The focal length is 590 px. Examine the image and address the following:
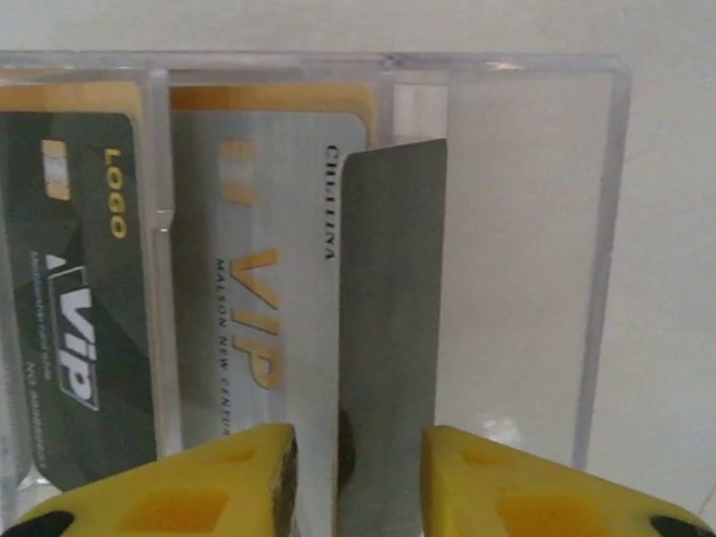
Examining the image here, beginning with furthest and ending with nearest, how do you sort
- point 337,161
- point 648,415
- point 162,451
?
point 648,415 > point 162,451 > point 337,161

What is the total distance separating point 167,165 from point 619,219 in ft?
0.387

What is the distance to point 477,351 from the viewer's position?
0.160 m

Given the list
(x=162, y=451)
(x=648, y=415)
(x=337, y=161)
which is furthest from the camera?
(x=648, y=415)

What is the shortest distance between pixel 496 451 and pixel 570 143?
0.094 metres

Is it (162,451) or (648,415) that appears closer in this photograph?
(162,451)

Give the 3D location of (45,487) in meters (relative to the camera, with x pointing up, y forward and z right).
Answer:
(-0.057, 0.152, -0.081)

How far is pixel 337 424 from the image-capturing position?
0.097 m

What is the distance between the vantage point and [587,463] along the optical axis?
0.175 m

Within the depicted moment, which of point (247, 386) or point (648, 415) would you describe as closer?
point (247, 386)

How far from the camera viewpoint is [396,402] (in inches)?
4.26

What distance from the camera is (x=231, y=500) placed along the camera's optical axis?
69mm

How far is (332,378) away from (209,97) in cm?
5.3

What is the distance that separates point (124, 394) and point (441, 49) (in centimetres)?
10.3

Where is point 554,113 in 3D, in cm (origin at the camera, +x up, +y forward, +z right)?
(3.9, 14.6, 4.9)

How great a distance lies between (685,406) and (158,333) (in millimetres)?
153

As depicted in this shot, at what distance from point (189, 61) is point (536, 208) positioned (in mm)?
93

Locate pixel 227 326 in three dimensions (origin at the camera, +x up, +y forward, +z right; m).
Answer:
(-0.011, 0.109, -0.024)

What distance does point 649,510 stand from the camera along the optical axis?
0.219ft

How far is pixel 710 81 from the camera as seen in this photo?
149 mm

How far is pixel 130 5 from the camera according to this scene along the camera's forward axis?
12.7 cm

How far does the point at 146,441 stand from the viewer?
0.110 m
